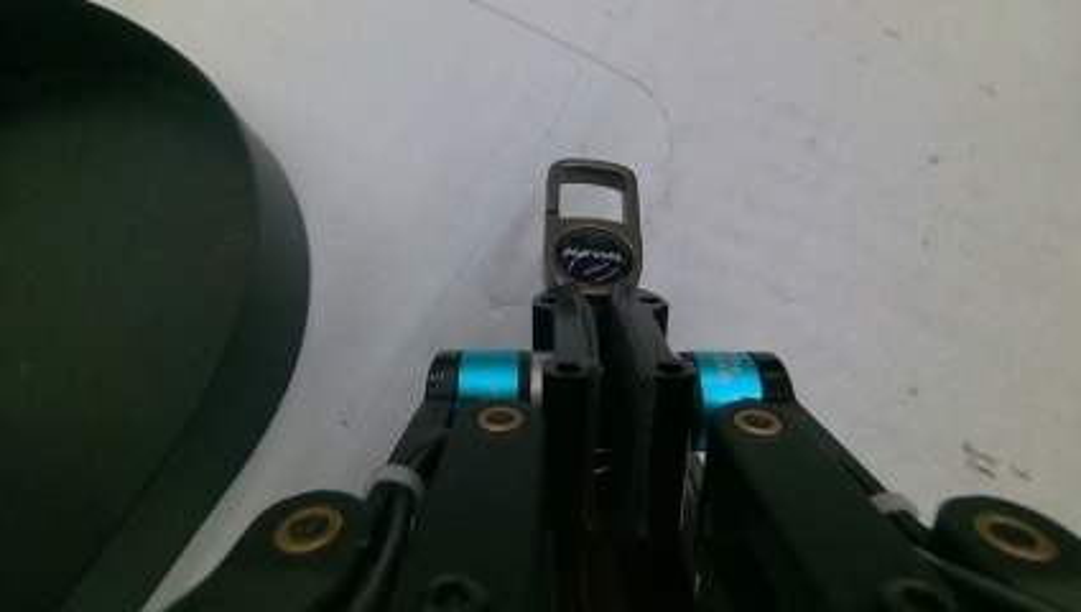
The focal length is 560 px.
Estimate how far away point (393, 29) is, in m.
0.172
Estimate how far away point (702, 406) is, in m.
0.082
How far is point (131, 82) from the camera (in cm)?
16.4
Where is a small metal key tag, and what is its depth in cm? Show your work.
Pixel: (592, 235)
Endpoints: (546, 226), (638, 226)
Apparent size = 638 - 546 = 92 px
Real size ~ 2.0 cm
Depth = focal length * real size / apparent size = 560 * 2.0 / 92 = 12.2 cm
